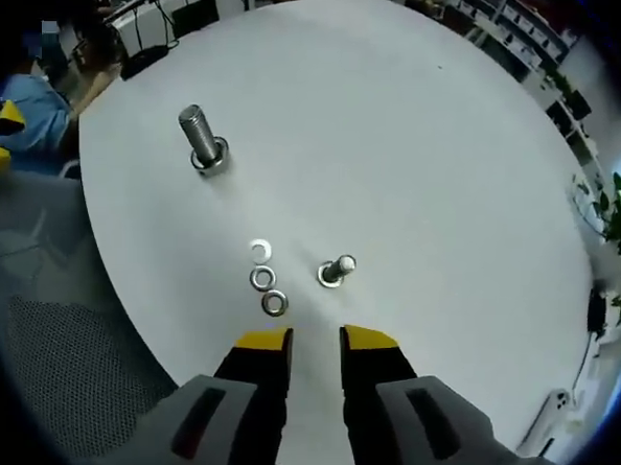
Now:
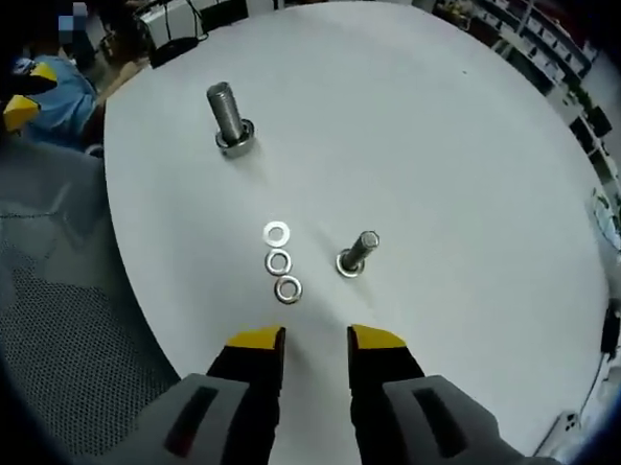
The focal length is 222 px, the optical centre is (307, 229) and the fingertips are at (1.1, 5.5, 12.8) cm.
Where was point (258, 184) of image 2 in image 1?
[236, 202]
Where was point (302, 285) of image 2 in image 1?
[287, 298]
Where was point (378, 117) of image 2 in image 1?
[352, 123]
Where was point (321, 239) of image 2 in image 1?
[302, 253]
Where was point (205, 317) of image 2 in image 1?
[198, 330]
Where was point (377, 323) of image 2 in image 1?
[368, 323]
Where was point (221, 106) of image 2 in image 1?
[194, 131]
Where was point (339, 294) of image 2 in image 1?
[323, 304]
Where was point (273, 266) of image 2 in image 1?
[258, 282]
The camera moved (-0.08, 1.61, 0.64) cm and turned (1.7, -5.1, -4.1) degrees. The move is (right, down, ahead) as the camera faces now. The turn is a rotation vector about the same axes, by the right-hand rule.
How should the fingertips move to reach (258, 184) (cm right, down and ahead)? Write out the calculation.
In image 1: (236, 202)
Lens distortion: small
With the camera's turn undone = (236, 202) rotated by (-1.7, 5.1, 4.1) degrees = (259, 205)
Shift in y = 205 - 184 = 21 px
Pixels from centre = 205 - 229 = -24 px
Depth = (focal length * move down - pixels from centre * move ahead) / shift = (222 * 1.61 - (-24) * 0.64) / 21 = (357.42 - (-15.36)) / 21 = 372.78 / 21 = 17.8 cm
Right of the camera = (x - centre x) * depth / focal length = (258 - 307) * 17.8 / 222 = -3.9 cm
Down from the camera = (y - centre y) * depth / focal length = (184 - 229) * 17.8 / 222 = -3.6 cm
Offset = (right, down, depth) - fingertips = (-3.9, -3.6, 17.8) - (1.1, 5.5, 12.8) = (-5.0, -9.1, 5.0) cm
Between the fingers? no
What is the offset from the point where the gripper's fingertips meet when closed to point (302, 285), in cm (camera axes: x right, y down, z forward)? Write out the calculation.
In image 1: (287, 298)
Lens distortion: too large to triangulate
Depth ≈ 14.8 cm
Right of the camera = (x - centre x) * depth / focal length = (302 - 307) * 14.8 / 222 = -0.3 cm
Down from the camera = (y - centre y) * depth / focal length = (285 - 229) * 14.8 / 222 = 3.7 cm
Offset = (right, down, depth) - fingertips = (-0.3, 3.7, 14.8) - (1.1, 5.5, 12.8) = (-1.4, -1.8, 2.0) cm
Between the fingers? no
